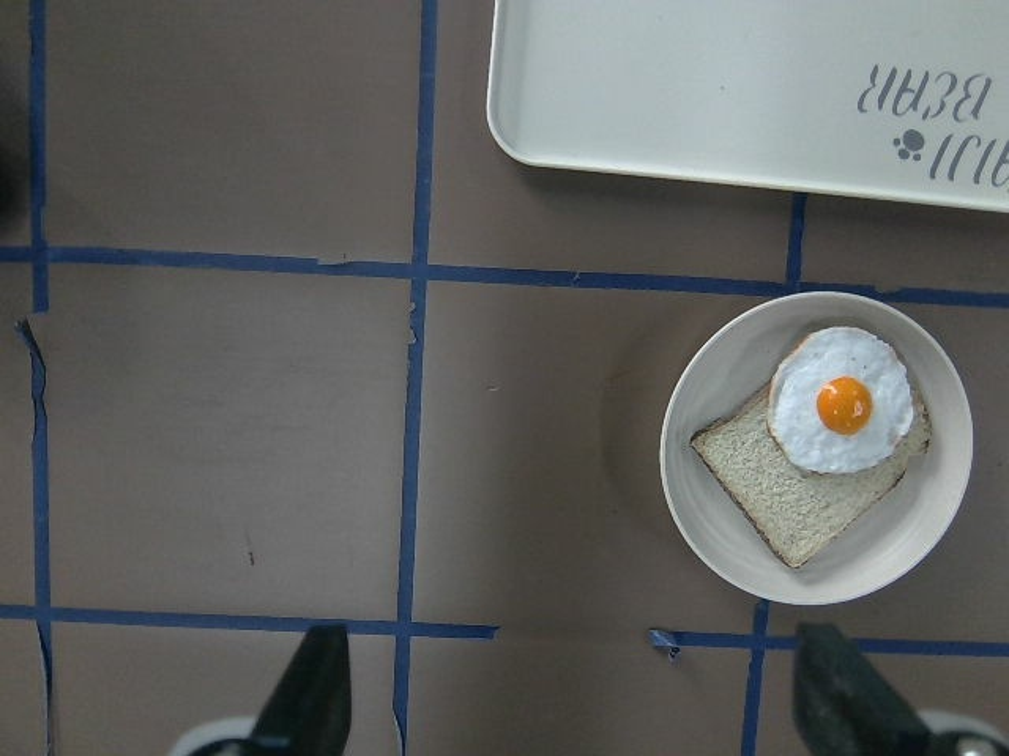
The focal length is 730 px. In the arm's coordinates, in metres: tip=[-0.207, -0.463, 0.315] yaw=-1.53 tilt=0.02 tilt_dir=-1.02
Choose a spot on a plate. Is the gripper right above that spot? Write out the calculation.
Plate: pixel (899, 531)
Where the gripper would land: (520, 420)
Offset right in the image ≈ 0.247 m
Offset up in the image ≈ -0.075 m
Image right, in the arm's axes = (cos(yaw), sin(yaw)) = (cos(-1.53), sin(-1.53)) = (0.041, -0.999)
Image up, in the arm's axes = (-sin(yaw), cos(yaw)) = (0.999, 0.041)
Move = offset right × image right + offset up × image up = 0.247 × (0.041, -0.999) + (-0.075) × (0.999, 0.041) = (-0.065, -0.250) m
New position = tip + move = (-0.207, -0.463) + (-0.065, -0.250) = (-0.272, -0.713) m
Length of the move = √((-0.065)² + (-0.250)²) = 0.258 m
Lined up (within 0.02 m)? 0.258 ≥ 0.02, so no
